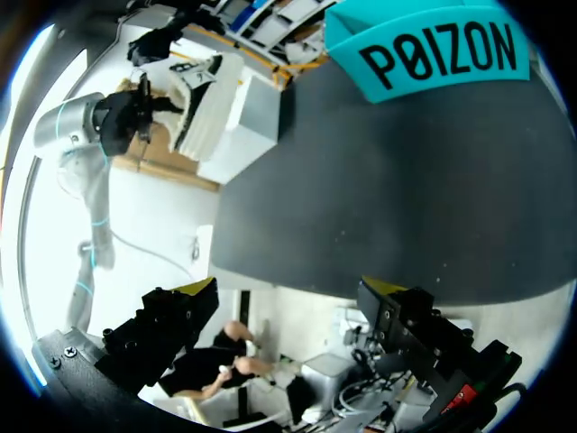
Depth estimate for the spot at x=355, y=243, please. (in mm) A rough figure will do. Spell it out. Two hundred ninety-nine millimetres.
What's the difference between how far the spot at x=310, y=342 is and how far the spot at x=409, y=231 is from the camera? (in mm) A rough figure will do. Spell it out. Nine hundred eleven millimetres.
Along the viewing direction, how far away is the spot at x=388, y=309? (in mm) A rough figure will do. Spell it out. Sixty-eight millimetres.
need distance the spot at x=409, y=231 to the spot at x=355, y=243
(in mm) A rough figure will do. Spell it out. Ninety-four millimetres.
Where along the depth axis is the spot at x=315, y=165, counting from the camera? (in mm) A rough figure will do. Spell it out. Four hundred fifteen millimetres.
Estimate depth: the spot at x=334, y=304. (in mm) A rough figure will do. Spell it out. One thousand eighty-nine millimetres.
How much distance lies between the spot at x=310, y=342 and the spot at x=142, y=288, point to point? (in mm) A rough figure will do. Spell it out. One thousand three hundred eighty-four millimetres.
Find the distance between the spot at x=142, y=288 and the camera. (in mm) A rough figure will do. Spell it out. One thousand one hundred twenty-eight millimetres.
